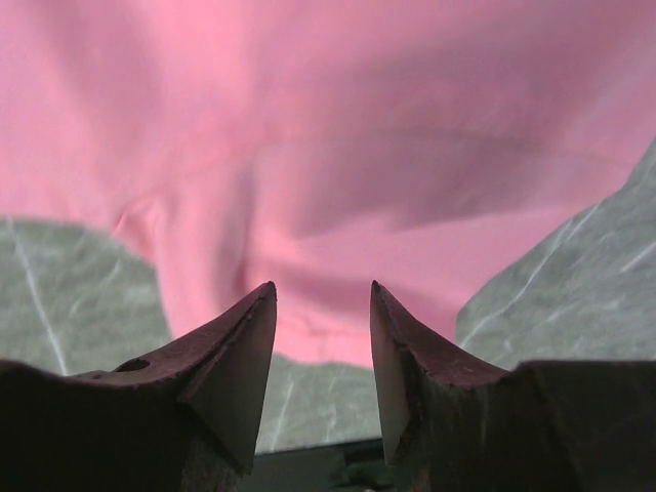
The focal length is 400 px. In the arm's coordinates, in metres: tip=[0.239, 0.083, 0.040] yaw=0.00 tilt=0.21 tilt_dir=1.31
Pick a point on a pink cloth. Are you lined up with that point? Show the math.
Pink cloth: pixel (318, 148)
Going straight down, the gripper lands at: (320, 242)
Gap right in the image ≈ 0.000 m
Gap up in the image ≈ 0.043 m
Image right, in the arm's axes = (cos(yaw), sin(yaw)) = (cos(0.00), sin(0.00)) = (1.000, 0.000)
Image up, in the arm's axes = (-sin(yaw), cos(yaw)) = (0.000, 1.000)
Move = gap right × image right + gap up × image up = 0.000 × (1.000, 0.000) + 0.043 × (0.000, 1.000) = (0.000, 0.043) m
New position = tip + move = (0.239, 0.083) + (0.000, 0.043) = (0.239, 0.126) m
Length of the move = √(0.000² + 0.043²) = 0.043 m
Lined up (within 0.02 m)? 0.043 ≥ 0.02, so no
